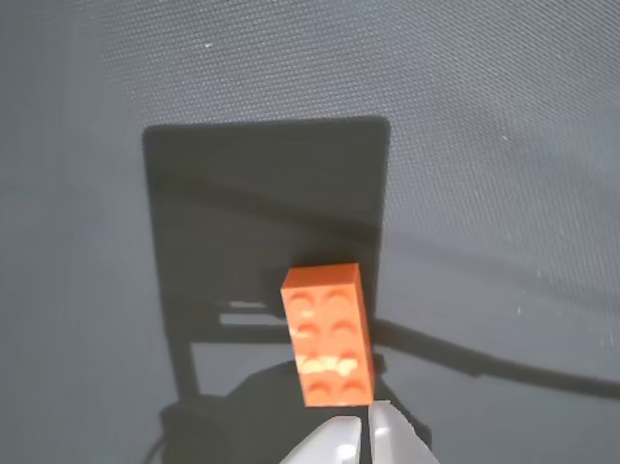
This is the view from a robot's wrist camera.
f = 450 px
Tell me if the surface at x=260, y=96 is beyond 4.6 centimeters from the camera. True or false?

true

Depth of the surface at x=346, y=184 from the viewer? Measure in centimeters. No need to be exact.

10 centimeters

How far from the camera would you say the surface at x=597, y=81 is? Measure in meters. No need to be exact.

0.09 meters

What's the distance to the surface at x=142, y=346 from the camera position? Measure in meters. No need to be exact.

0.13 meters

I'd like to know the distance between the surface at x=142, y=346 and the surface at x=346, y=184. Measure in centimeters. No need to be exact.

8 centimeters

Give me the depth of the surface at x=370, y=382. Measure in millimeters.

108 millimeters

